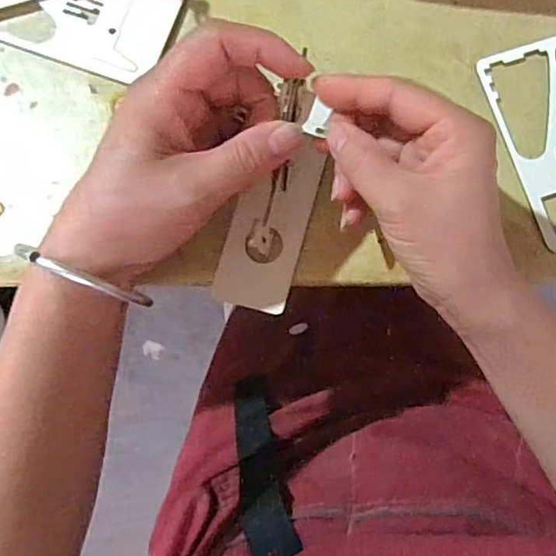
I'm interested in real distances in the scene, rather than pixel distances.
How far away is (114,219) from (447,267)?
162 millimetres

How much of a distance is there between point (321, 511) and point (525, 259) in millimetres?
226

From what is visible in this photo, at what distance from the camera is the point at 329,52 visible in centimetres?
36.7

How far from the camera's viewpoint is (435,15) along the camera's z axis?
14.32 inches

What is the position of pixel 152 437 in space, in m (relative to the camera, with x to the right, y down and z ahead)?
(-0.222, 0.309, 1.118)

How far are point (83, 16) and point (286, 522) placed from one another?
358 mm

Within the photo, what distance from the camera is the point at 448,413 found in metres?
0.451

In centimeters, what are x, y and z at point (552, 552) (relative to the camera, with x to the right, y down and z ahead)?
(14.0, 13.9, 25.1)

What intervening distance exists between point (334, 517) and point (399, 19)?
34.8cm

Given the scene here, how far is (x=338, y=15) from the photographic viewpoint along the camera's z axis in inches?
14.53

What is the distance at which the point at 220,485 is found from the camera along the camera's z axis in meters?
0.497

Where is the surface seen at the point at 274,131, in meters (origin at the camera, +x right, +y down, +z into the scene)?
(0.002, -0.075, 0.287)

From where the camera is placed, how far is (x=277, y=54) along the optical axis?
27.6 centimetres

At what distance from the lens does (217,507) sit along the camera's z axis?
486mm

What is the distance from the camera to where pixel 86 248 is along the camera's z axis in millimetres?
285

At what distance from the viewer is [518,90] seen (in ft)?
1.144

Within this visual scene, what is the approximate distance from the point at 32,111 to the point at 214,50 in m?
0.164
